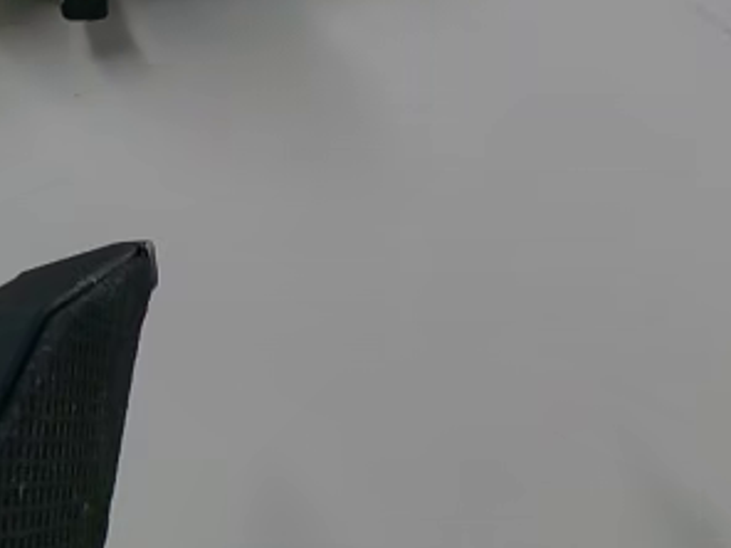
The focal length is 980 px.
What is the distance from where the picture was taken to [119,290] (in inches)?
3.64

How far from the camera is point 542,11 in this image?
0.997ft

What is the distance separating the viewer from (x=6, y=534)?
0.067 meters

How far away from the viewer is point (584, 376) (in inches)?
8.30

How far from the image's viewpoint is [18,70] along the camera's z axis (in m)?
0.267

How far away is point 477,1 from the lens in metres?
0.304

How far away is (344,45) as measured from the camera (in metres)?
0.285
